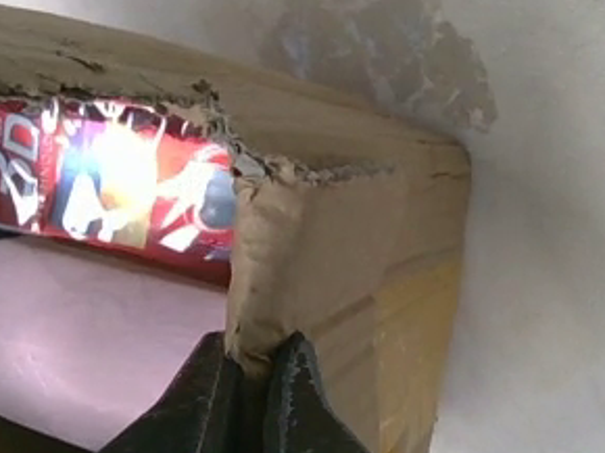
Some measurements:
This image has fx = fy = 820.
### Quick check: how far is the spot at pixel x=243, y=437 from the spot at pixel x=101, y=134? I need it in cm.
20.8 cm

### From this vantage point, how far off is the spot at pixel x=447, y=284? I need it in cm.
28.5 cm

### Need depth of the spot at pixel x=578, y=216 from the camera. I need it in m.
0.259 m

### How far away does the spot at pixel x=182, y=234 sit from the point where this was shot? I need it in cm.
27.4 cm

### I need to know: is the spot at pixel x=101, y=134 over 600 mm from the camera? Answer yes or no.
no

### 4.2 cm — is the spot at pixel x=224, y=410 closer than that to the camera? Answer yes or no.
no

